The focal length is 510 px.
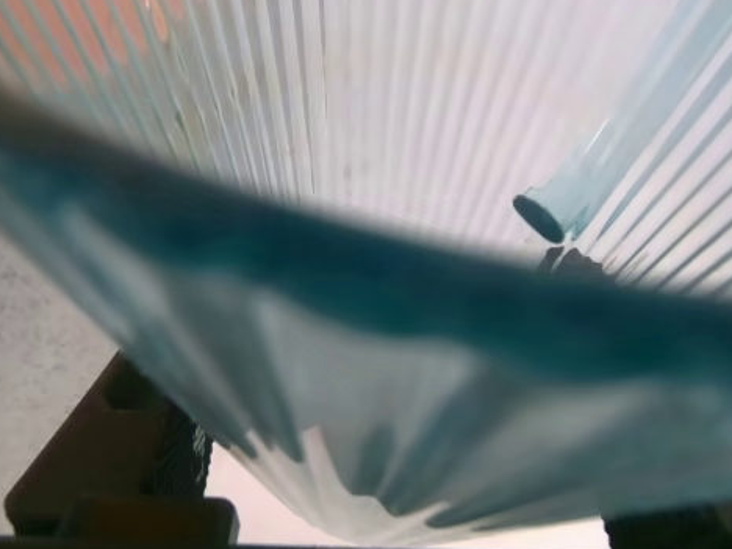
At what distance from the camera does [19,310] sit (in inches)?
8.48

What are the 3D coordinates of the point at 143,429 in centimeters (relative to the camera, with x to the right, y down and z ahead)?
(-3.3, 2.3, 7.4)

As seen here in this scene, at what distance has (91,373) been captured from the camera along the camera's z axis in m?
0.302

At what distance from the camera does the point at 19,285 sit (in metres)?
0.209

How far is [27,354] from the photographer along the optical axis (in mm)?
233

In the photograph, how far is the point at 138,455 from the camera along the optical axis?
0.070 m

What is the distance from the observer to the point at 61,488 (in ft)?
0.207

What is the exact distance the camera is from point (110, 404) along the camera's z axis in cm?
7.7

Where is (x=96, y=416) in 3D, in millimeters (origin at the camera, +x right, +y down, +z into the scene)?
(-41, 21, 74)

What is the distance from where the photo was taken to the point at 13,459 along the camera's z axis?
10.15 inches

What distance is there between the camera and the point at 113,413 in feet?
0.247
